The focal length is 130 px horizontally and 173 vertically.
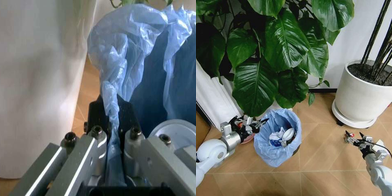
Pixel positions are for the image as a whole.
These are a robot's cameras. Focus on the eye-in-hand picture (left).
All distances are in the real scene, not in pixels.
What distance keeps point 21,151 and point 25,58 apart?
21.1 centimetres

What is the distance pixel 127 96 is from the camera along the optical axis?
15.0 centimetres

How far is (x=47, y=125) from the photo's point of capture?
33.5 centimetres

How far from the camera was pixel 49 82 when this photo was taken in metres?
0.270

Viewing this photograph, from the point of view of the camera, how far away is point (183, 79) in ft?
0.640

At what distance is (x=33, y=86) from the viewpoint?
0.840 ft

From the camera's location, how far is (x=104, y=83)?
11.2 centimetres

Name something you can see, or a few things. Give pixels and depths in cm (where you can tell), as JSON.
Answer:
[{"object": "white lid", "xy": [183, 138]}, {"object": "blue bag", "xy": [110, 110], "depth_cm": 10.8}]

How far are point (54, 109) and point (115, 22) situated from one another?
0.241 m

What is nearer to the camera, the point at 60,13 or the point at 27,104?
the point at 60,13

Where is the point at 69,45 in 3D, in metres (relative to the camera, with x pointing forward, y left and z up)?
(0.260, 0.055, 0.077)

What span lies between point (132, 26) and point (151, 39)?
0.021 metres

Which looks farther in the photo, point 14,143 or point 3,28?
point 14,143

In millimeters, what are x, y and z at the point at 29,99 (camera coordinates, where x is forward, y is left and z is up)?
(267, 138, -2)

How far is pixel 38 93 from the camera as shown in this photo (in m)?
0.269

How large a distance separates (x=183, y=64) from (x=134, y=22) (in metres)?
0.108

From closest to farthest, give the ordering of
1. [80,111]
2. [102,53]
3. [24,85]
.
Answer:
[102,53] < [24,85] < [80,111]

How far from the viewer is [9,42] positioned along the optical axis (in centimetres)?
19.9
